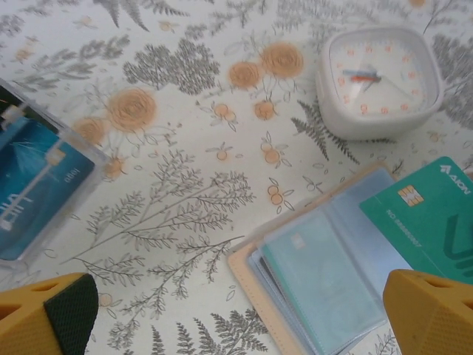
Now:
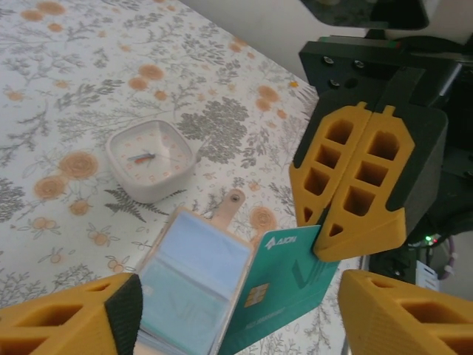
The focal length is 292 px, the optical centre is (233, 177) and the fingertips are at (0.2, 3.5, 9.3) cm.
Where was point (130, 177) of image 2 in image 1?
[337, 97]
